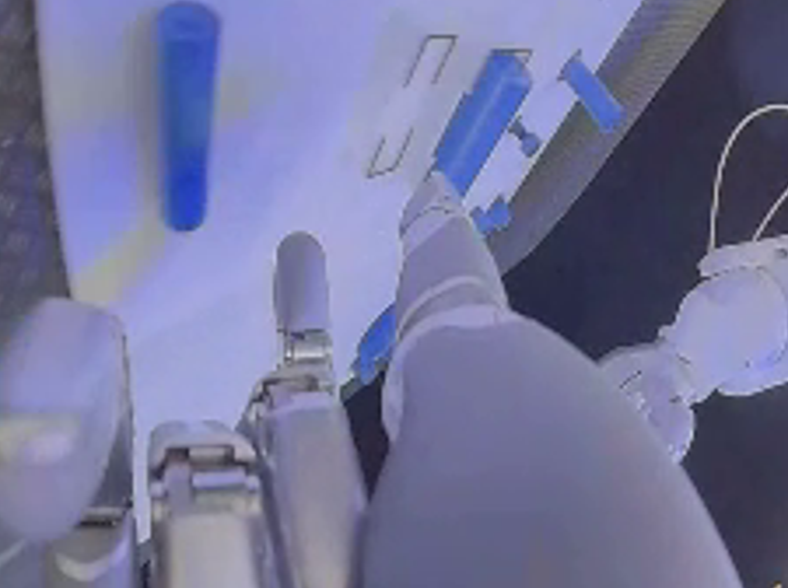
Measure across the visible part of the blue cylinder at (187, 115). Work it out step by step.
Actual span ≈ 4.8 cm
Edges: (187, 5), (187, 229)
Span in pixels = 229 − 5 = 224 px
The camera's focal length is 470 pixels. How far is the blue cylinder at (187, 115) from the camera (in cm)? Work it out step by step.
Distance = focal length × actual span ÷ span in pixels = 470 × 4.8 ÷ 224 = 10.1 cm
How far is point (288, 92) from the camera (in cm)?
13.3
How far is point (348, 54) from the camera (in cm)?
13.8
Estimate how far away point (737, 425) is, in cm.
91.5
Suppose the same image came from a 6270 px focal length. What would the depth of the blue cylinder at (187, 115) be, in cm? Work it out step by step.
Distance = focal length × actual span ÷ span in pixels = 6270 × 4.8 ÷ 224 = 134.4 cm
